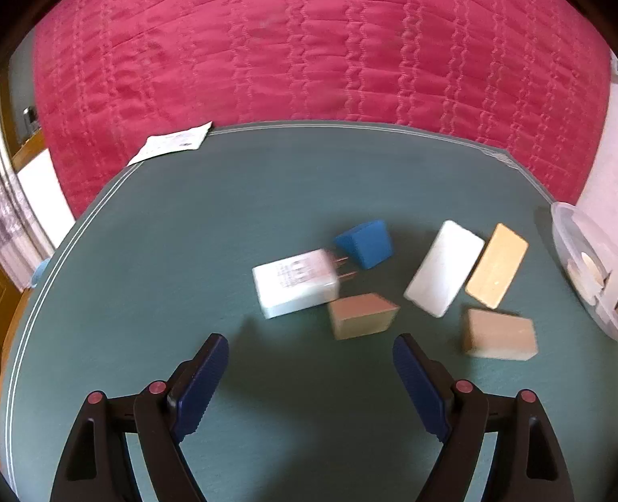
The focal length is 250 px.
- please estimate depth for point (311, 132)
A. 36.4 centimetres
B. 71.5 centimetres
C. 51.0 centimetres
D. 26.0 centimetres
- A
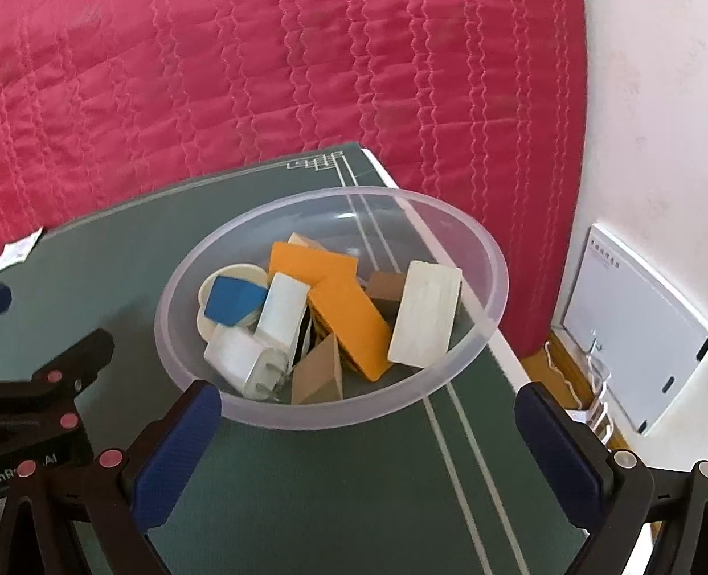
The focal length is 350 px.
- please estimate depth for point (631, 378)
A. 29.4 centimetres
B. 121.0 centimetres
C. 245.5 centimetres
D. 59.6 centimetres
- D
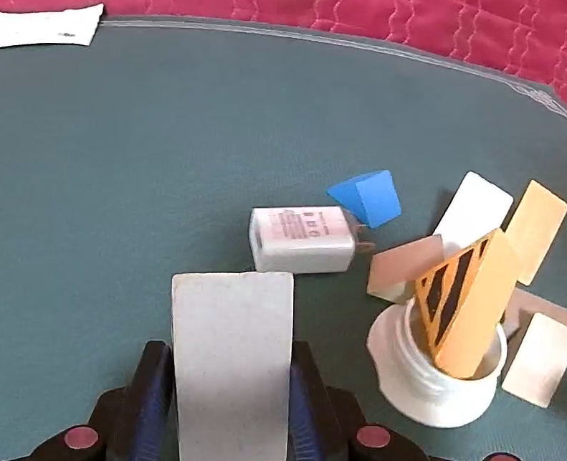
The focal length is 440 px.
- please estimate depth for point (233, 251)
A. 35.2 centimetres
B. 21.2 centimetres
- B
